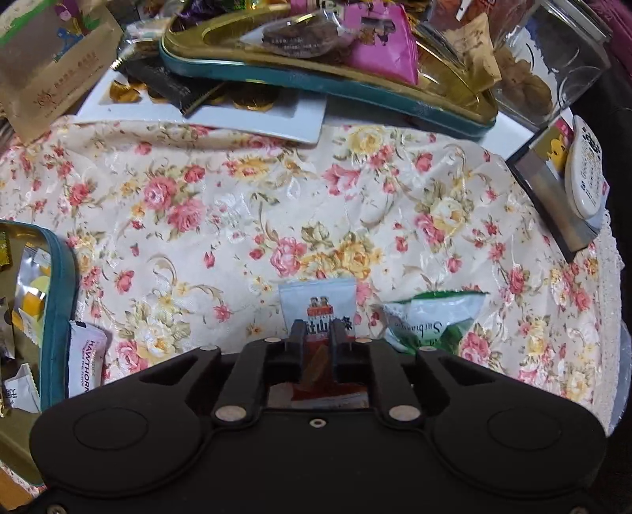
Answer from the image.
Prompt: Which of these is closer to the viewer: the spot at (143, 316) or the spot at (450, 48)?
Response: spot at (143, 316)

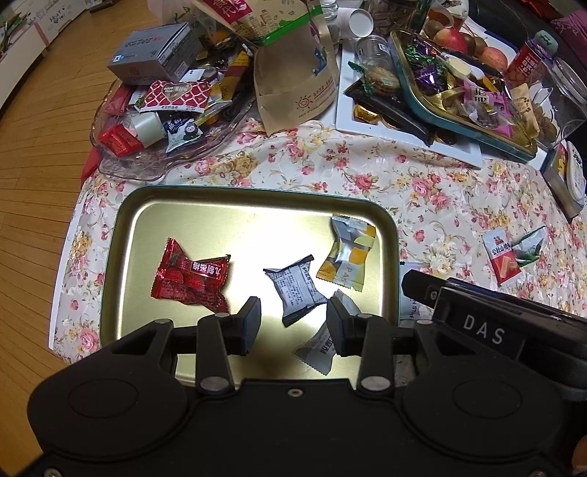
Prompt: Which of these is closer to the viewer: the spot at (188, 88) or the spot at (465, 145)?
Response: spot at (188, 88)

